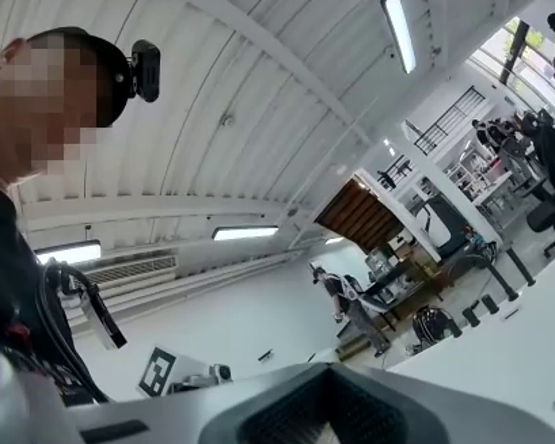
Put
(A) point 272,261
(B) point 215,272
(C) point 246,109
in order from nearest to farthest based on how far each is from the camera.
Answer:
(C) point 246,109 < (B) point 215,272 < (A) point 272,261

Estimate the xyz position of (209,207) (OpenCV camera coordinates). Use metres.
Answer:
(-0.754, -0.174, 2.325)

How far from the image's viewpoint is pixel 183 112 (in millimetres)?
1595

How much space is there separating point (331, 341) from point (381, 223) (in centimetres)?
305.2

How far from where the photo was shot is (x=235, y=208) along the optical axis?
2.603 metres

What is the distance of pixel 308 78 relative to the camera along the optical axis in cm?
178.9

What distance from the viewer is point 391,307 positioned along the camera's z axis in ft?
8.701

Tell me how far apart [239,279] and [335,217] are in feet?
7.931

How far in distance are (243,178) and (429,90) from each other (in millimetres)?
3291

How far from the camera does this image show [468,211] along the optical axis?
7.129ft

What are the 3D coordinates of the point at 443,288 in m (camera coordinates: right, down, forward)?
(2.570, 0.976, 2.384)

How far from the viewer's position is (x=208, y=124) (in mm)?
1802

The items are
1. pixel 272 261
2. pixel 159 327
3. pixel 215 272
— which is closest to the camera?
pixel 159 327

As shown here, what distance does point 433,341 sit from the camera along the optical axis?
1243 millimetres

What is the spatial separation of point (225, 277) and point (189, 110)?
96.93 inches

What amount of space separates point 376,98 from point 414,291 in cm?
289.5

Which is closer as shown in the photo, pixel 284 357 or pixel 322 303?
pixel 284 357

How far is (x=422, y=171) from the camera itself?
2.739m

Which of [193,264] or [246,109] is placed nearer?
[246,109]

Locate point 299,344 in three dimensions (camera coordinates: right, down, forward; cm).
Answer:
(31.7, 220.6, 326.9)

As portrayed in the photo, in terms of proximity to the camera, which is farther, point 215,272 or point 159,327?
point 215,272

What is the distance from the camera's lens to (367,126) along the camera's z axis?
3092mm

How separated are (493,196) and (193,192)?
3.812 metres
